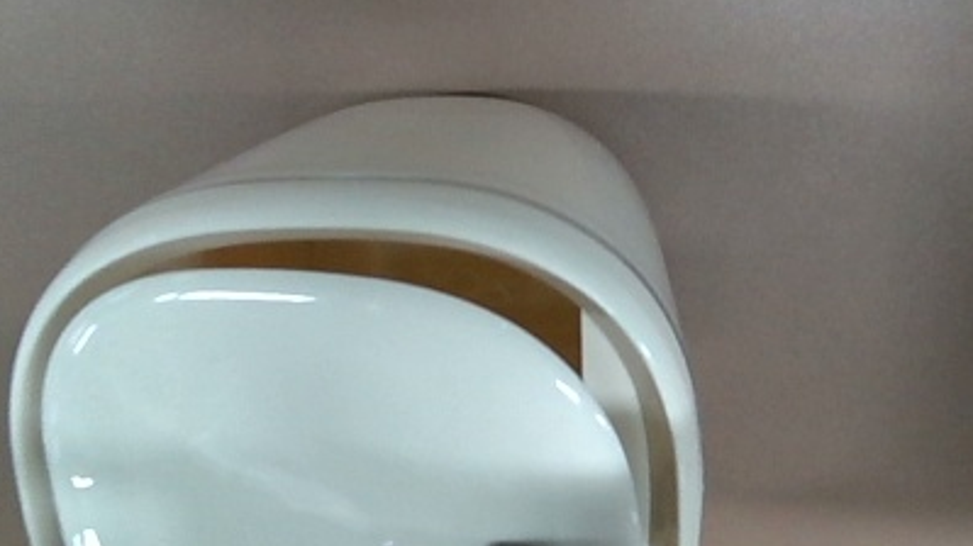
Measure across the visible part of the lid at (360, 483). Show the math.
Actual size ≈ 10.2 cm
Endpoints: (54, 507), (628, 463)
Size in pixels = √((628 − 54)² + (507 − 463)²) = 576 px
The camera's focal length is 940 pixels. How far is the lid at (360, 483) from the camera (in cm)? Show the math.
Depth = focal length × actual size / size in pixels = 940 × 10.2 / 576 = 16.6 cm
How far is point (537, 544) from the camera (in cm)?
15.9
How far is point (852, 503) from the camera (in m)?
0.326
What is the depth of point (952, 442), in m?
0.317
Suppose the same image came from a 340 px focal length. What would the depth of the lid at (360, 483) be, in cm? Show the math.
Depth = focal length × actual size / size in pixels = 340 × 10.2 / 576 = 6.0 cm
